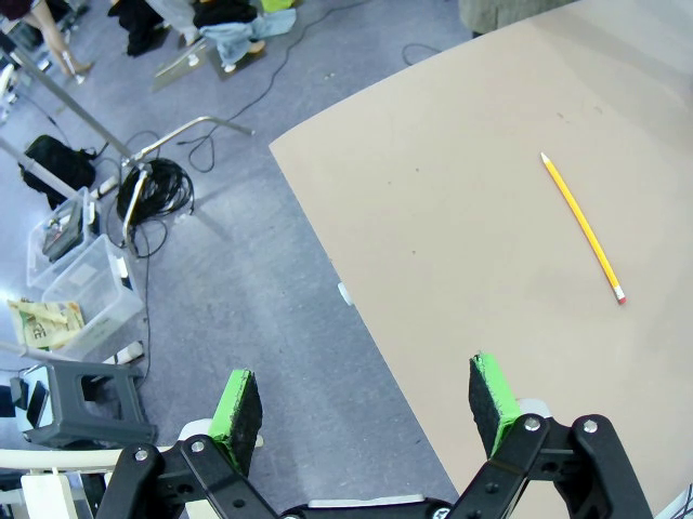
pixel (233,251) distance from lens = 1.48 m
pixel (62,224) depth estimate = 1.61 m
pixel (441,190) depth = 0.40 m
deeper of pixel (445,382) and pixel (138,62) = Pixel (138,62)
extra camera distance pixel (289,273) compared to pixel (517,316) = 1.05 m
